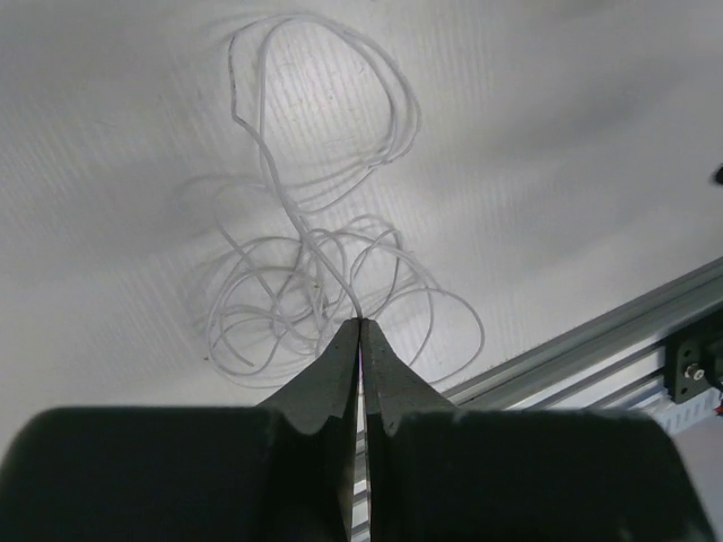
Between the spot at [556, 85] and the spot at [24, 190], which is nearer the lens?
The spot at [24, 190]
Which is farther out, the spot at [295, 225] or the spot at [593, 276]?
The spot at [593, 276]
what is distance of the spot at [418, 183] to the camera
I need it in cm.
About 22.8 centimeters
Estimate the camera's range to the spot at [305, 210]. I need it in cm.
About 21.5 centimeters
